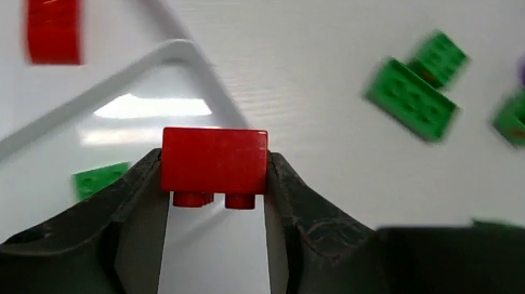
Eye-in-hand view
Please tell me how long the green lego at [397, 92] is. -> 6 cm
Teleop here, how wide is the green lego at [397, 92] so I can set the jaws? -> 3 cm
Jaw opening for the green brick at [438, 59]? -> 3 cm
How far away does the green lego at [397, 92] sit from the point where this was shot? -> 30 cm
